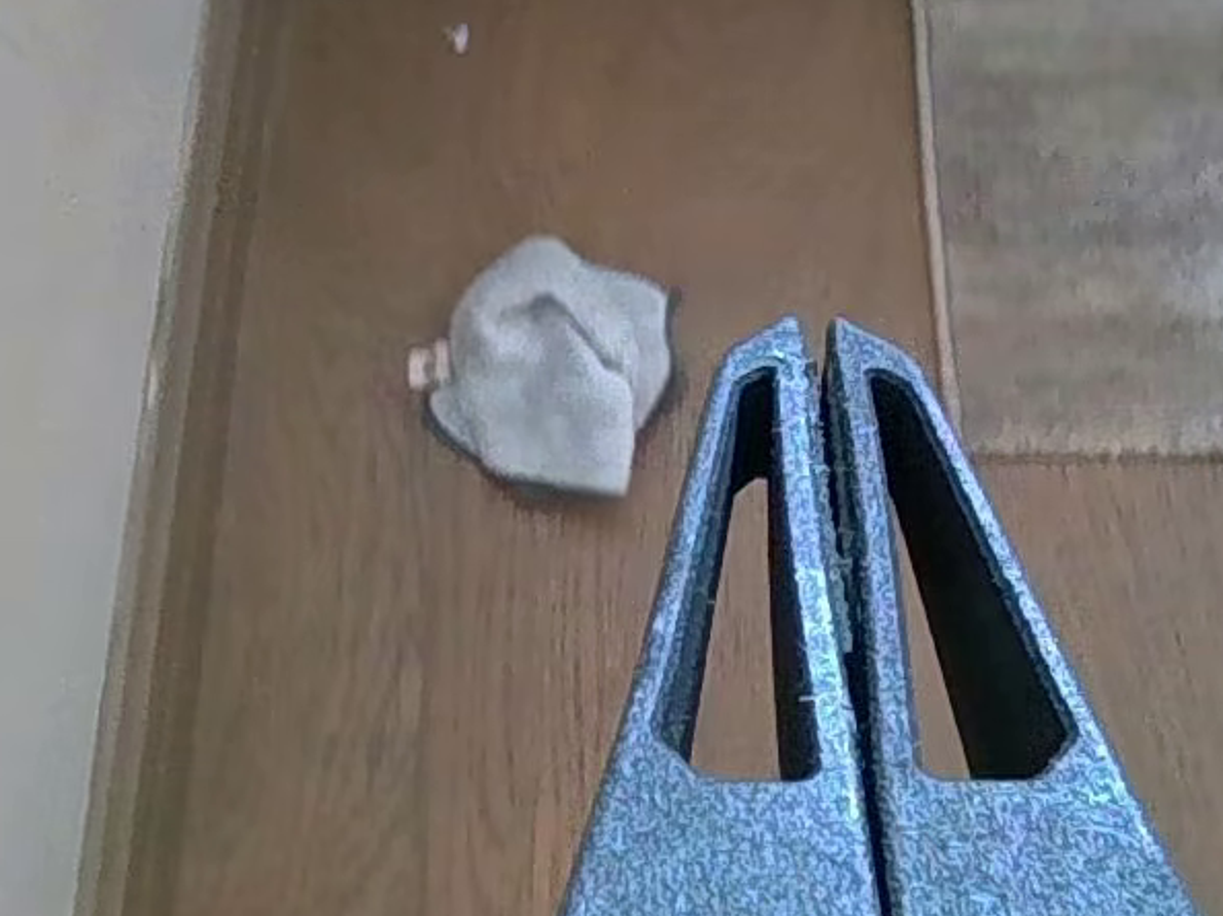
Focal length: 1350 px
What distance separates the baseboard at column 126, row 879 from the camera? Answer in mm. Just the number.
603
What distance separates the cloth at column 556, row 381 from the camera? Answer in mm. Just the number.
696
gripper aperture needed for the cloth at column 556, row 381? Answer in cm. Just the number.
12
